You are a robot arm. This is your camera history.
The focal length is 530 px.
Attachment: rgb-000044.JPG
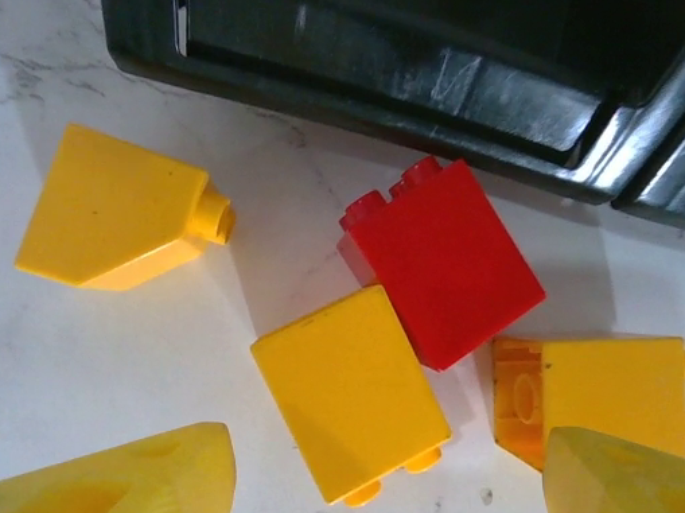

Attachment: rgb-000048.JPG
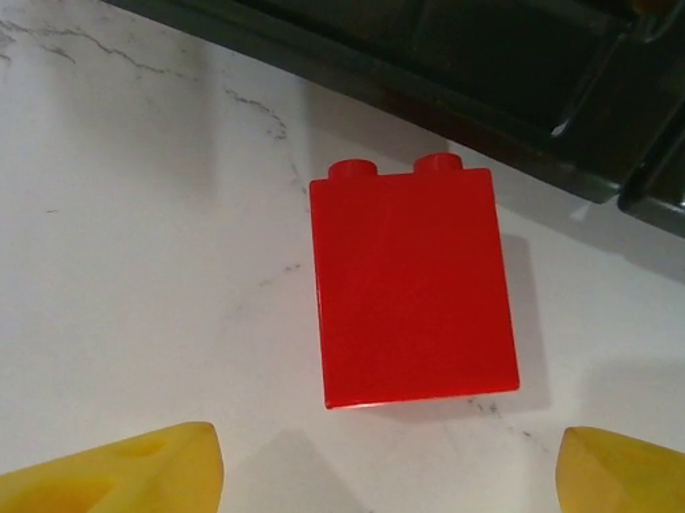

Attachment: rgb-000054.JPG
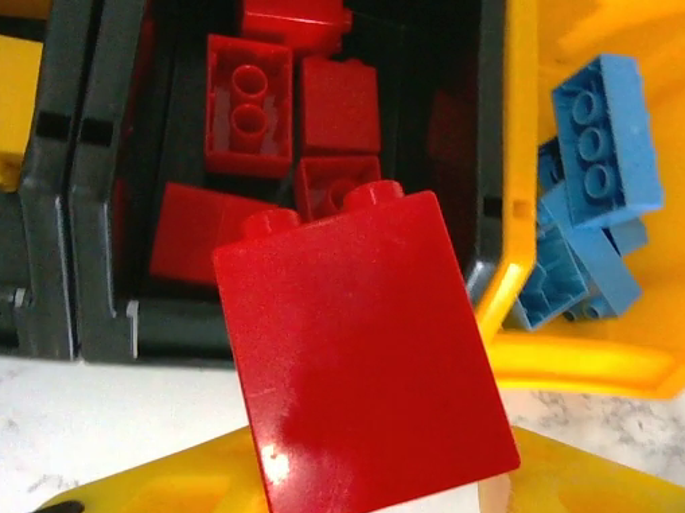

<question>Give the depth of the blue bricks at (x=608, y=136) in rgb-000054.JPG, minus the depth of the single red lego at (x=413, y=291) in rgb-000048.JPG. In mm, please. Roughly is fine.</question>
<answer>124</answer>
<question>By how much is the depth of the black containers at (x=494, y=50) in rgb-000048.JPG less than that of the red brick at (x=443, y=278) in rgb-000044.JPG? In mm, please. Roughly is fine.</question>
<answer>33</answer>
